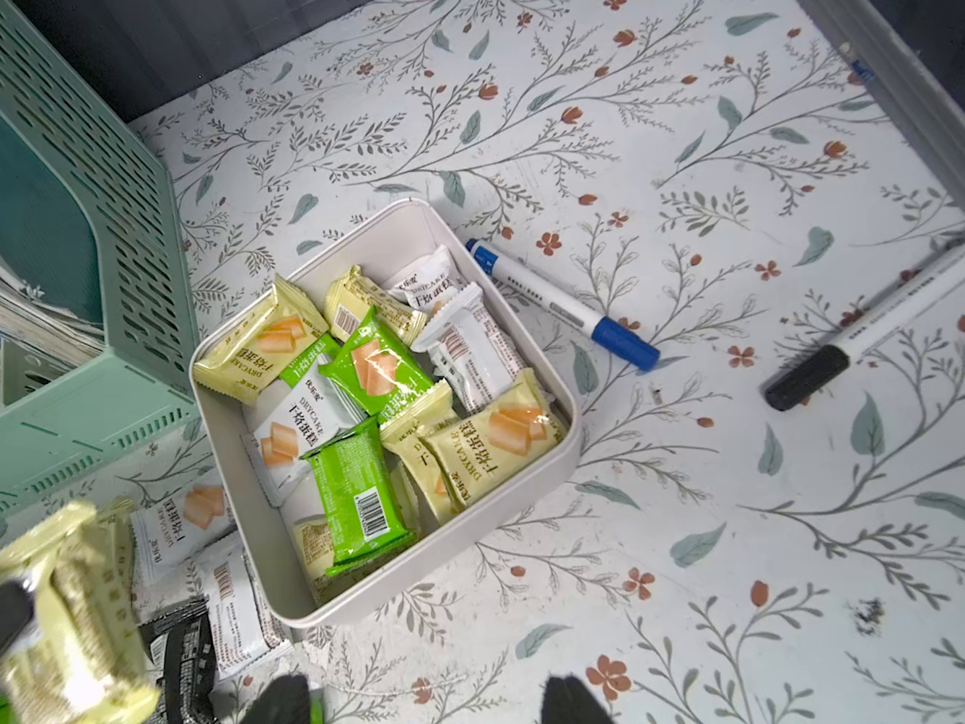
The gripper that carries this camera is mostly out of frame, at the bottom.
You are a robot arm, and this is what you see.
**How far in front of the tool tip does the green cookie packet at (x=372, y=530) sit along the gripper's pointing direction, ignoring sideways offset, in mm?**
around 152 millimeters

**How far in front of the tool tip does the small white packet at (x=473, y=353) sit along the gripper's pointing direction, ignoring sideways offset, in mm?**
around 208 millimeters

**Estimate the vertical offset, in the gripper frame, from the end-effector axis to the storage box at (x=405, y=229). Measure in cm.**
up 5.1 centimeters

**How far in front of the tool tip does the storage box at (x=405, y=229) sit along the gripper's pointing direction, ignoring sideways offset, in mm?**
around 283 millimeters

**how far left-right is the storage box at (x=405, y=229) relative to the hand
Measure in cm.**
left 2.0 centimeters

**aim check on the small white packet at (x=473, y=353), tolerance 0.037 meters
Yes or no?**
yes

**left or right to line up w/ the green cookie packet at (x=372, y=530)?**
left

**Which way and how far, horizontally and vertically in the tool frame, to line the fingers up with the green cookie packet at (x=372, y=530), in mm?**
left 34 millimeters / down 81 millimeters

